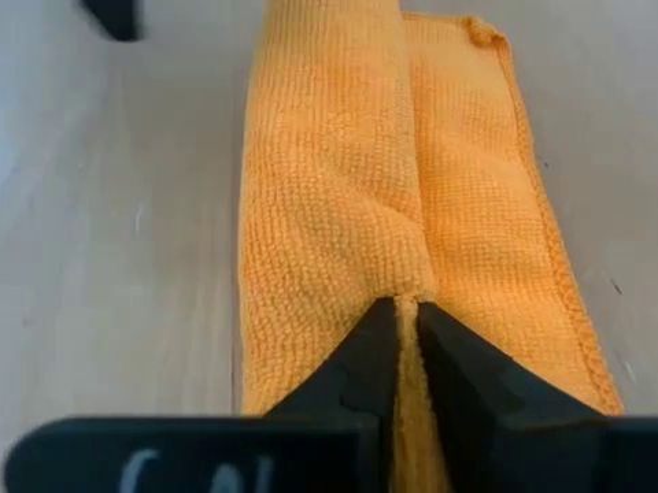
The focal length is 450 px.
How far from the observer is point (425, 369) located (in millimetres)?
87

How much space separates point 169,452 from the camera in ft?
0.118

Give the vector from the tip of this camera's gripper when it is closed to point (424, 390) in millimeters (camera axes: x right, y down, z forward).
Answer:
(-2, 10, -21)

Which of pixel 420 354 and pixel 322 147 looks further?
pixel 322 147

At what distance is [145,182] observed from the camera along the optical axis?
5.24 inches

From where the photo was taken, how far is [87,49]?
0.161m

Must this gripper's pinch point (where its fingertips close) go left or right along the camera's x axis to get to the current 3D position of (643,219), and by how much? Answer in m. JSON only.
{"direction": "right", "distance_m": 0.070}

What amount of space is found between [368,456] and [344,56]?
0.119 meters

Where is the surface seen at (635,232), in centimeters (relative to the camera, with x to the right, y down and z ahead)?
(8.7, -0.4, 11.8)

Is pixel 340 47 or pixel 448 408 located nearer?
pixel 448 408

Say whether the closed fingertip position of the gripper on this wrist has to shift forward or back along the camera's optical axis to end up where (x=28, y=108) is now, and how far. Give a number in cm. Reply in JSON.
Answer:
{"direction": "forward", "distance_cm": 4.2}

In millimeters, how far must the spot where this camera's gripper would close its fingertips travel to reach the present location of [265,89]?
76

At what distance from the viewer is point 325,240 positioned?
0.107m

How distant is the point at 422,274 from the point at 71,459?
3.14 inches

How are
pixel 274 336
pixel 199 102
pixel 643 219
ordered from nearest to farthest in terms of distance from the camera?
pixel 274 336, pixel 643 219, pixel 199 102

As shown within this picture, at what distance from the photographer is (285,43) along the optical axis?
0.434 feet

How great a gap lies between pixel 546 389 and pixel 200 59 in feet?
0.487

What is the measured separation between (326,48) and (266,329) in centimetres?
8.4

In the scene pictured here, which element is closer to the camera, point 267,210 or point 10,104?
point 267,210

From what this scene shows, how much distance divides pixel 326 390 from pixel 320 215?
0.177 feet

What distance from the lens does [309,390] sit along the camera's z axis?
0.207ft

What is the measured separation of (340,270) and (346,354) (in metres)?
0.033

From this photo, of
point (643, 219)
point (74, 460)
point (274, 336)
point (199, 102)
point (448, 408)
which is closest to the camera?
point (74, 460)

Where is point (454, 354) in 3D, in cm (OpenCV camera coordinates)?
(2.1, 1.8, 7.2)

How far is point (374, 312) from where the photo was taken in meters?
0.093

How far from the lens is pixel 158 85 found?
151 millimetres

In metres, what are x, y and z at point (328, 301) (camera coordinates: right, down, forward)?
(0.000, 0.013, 0.102)
